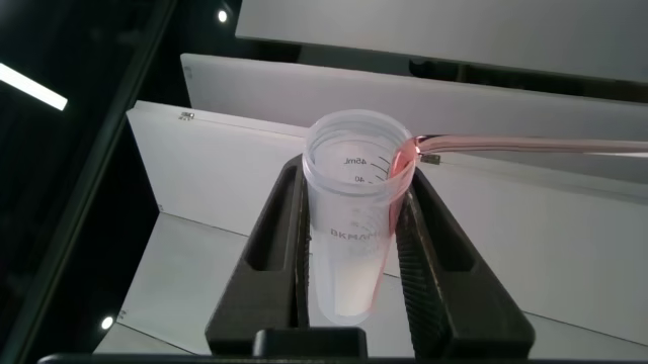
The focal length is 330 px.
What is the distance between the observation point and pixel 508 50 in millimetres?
1241

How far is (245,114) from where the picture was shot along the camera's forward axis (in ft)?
3.921

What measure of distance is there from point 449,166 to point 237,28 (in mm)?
1268

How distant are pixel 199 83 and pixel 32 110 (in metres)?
2.408

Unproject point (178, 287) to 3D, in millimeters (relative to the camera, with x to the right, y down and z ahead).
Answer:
(-510, 392, 1194)

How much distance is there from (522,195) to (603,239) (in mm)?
197

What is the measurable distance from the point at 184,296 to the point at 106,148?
2.504 m

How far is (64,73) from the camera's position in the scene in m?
2.789

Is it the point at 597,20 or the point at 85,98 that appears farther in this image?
the point at 85,98

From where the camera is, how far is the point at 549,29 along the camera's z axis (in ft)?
3.977

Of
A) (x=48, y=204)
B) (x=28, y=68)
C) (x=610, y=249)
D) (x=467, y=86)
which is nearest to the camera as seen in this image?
(x=610, y=249)

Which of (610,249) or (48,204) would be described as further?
(48,204)

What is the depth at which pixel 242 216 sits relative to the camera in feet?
3.725

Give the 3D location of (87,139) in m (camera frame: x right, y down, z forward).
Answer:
(-2.173, -0.395, 3.060)

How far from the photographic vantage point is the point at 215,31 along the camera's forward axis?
3.083m

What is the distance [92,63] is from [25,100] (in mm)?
626

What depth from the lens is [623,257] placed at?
2.384 ft

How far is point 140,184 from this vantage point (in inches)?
123.88

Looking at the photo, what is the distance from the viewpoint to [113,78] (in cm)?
312.3

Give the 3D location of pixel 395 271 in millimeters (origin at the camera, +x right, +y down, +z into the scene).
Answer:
(229, 269, 968)

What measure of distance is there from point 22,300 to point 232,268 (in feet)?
9.898

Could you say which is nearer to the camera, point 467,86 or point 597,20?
point 467,86

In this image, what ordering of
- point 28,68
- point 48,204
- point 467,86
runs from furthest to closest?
1. point 48,204
2. point 28,68
3. point 467,86
